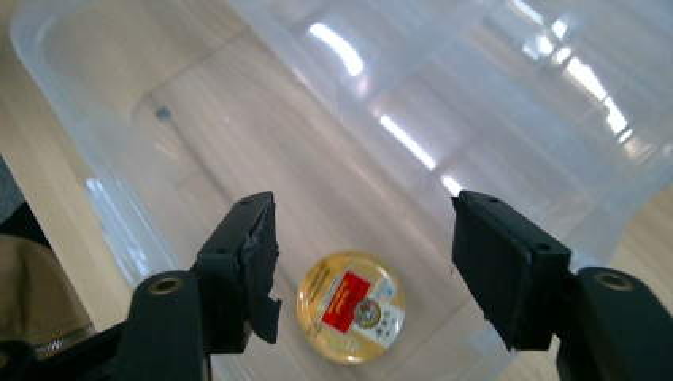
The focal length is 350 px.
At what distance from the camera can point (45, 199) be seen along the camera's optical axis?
28.2cm

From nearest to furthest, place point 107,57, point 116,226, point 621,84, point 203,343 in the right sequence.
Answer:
point 203,343, point 116,226, point 621,84, point 107,57

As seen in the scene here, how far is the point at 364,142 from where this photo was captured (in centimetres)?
28.3

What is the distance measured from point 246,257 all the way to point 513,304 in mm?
58

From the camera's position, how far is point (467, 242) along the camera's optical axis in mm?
91

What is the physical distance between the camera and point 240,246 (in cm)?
7.3

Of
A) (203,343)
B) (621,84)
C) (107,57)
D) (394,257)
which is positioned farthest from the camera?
(107,57)

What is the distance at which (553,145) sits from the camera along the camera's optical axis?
0.278 m

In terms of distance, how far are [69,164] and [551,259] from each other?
1.155 ft

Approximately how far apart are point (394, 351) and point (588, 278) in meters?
0.188

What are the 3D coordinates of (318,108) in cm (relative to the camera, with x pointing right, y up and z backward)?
(-1.5, 7.0, -29.6)

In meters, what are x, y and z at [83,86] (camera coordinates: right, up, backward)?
(-0.234, 0.096, -0.317)

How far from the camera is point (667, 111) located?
283 mm

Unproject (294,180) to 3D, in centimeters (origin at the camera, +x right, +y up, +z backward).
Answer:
(-3.3, 0.8, -27.5)

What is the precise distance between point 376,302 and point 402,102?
16.7 cm

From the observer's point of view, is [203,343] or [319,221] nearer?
[203,343]

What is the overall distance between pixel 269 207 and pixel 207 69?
27.2 cm

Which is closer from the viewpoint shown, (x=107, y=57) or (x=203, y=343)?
(x=203, y=343)

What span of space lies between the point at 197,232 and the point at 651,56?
41.2cm

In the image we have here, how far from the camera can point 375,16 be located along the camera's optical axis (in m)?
0.326

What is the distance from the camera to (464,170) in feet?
0.894

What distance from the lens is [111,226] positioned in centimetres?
16.7

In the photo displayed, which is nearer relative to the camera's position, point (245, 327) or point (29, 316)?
point (245, 327)
